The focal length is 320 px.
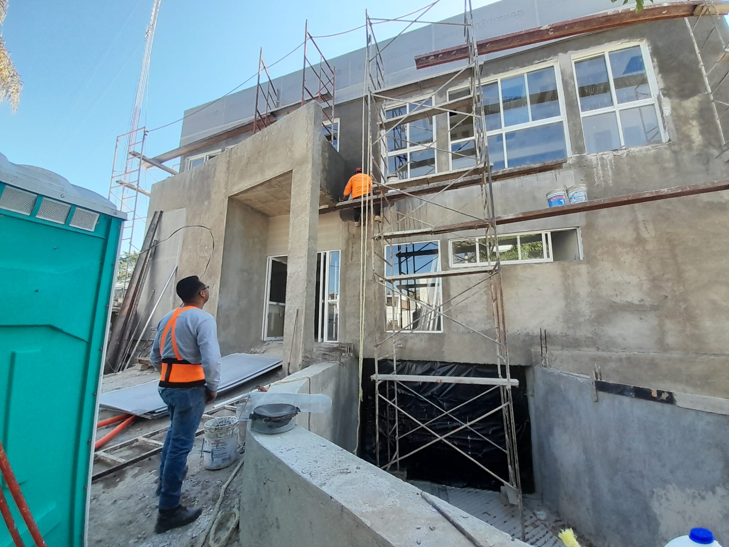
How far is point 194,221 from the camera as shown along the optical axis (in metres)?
7.94

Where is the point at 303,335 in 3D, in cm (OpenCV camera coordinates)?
(-101, 103, 525)

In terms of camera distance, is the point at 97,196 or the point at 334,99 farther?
the point at 334,99

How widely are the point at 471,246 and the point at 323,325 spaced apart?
3693 millimetres

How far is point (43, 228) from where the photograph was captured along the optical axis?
1678mm

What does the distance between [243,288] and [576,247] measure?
7.04 m

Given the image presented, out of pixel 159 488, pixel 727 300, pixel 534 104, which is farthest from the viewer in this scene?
pixel 534 104

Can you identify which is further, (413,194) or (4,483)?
(413,194)

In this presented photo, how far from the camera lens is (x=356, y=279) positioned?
23.0 ft

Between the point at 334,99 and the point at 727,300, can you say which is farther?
the point at 334,99

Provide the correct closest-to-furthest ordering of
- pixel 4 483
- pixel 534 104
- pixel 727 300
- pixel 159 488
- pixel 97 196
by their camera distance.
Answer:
pixel 4 483 < pixel 97 196 < pixel 159 488 < pixel 727 300 < pixel 534 104

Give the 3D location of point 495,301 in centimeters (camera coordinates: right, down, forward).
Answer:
(207, 43, 502)

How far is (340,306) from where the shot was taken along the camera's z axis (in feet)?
23.1

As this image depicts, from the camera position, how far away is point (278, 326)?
28.1 ft

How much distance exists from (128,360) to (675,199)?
1159cm

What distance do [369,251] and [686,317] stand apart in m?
5.45

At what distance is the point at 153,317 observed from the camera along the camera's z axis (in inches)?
311

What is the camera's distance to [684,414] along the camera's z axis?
2955 mm

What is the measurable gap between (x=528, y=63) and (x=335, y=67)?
5234mm

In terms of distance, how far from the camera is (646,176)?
561 centimetres

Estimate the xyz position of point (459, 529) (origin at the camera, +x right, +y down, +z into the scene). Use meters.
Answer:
(0.36, 0.96, 1.20)

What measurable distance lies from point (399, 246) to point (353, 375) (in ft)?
9.40

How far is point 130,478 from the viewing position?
2.79 metres
